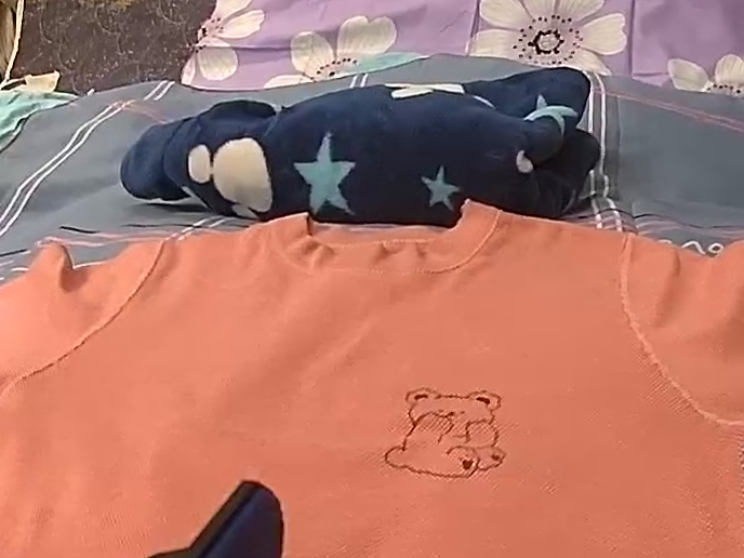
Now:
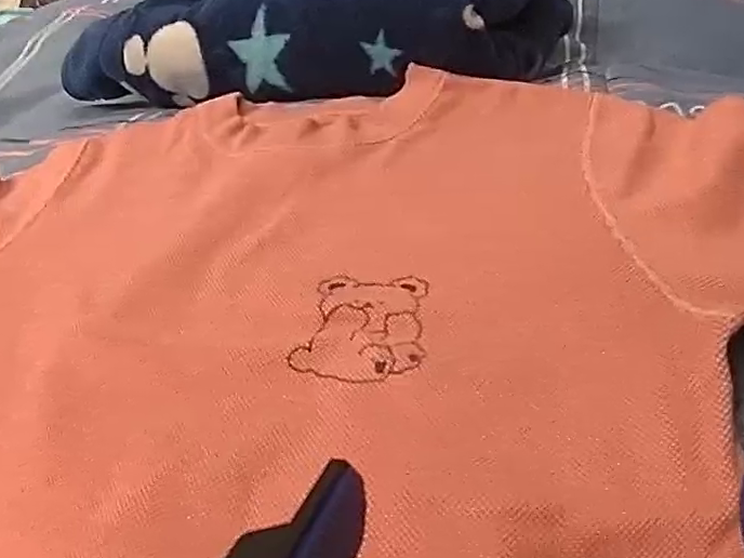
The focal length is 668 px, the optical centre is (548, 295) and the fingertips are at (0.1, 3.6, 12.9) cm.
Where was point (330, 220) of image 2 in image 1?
[407, 338]
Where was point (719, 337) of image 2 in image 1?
[741, 442]
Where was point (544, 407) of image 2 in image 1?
[601, 498]
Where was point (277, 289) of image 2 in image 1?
[369, 398]
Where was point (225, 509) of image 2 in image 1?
out of view
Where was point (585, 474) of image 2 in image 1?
[635, 551]
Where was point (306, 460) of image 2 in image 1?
[407, 540]
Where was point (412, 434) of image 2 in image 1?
[494, 519]
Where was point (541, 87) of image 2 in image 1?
[580, 225]
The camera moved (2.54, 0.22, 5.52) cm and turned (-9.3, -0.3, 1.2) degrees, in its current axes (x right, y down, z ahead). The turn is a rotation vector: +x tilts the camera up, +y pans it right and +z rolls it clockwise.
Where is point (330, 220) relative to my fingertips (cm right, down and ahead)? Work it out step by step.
In image 1: (407, 338)
Lens distortion: too large to triangulate
Depth: about 27.8 cm
Right of the camera: about -9.5 cm
Down from the camera: about -3.3 cm
From the fingertips = (right, down, depth) - fingertips = (-9.5, -3.3, 27.8) - (0.1, 3.6, 12.9) = (-9.6, -6.9, 14.9) cm
Between the fingers? no
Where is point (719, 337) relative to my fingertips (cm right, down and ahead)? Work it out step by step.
In image 1: (741, 442)
Lens distortion: too large to triangulate
Depth: about 20.6 cm
Right of the camera = (x - centre x) * depth / focal length = (719 - 548) * 20.6 / 668 = 5.3 cm
Down from the camera = (y - centre y) * depth / focal length = (337 - 295) * 20.6 / 668 = 1.3 cm
From the fingertips = (right, down, depth) - fingertips = (5.3, 1.3, 20.6) - (0.1, 3.6, 12.9) = (5.2, -2.3, 7.7) cm
Between the fingers? no
